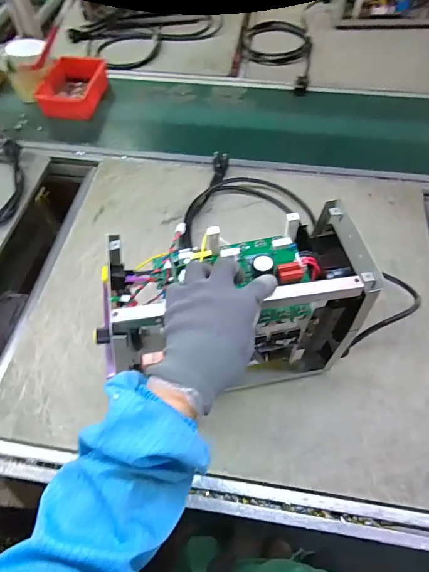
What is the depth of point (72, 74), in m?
0.92
